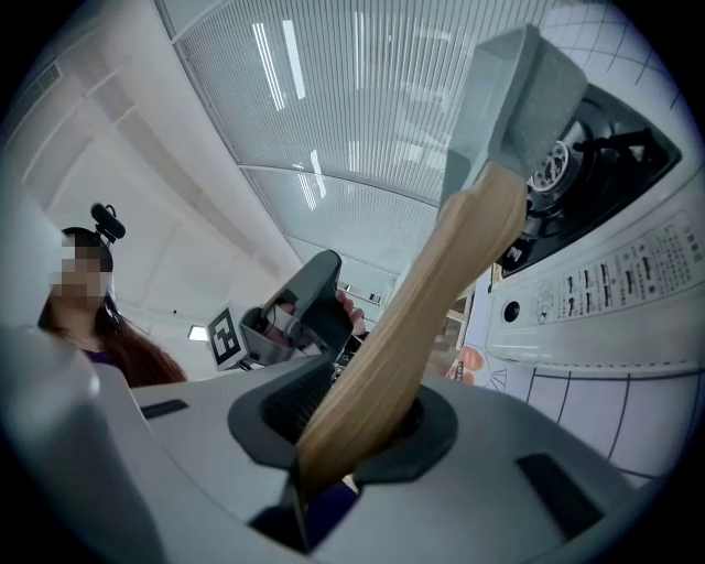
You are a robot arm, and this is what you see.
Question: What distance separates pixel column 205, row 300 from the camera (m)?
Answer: 2.16m

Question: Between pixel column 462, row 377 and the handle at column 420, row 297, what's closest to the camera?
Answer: the handle at column 420, row 297

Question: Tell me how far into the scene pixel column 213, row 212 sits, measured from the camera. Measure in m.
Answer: 1.86m

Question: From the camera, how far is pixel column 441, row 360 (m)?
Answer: 1.56m

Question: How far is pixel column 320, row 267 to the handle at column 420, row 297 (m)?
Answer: 0.14m

